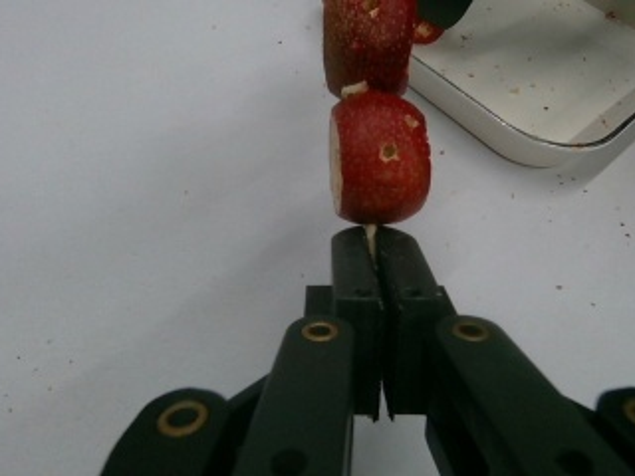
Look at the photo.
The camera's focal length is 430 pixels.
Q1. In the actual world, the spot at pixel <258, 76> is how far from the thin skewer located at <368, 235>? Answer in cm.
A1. Around 12 cm

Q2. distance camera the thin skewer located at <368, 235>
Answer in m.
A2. Around 0.09 m

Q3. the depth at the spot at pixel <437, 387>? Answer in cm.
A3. Around 7 cm

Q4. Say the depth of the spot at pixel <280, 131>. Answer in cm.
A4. Around 17 cm

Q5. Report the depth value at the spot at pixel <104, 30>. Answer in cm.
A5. Around 20 cm

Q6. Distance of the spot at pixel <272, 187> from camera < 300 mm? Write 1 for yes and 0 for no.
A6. 1

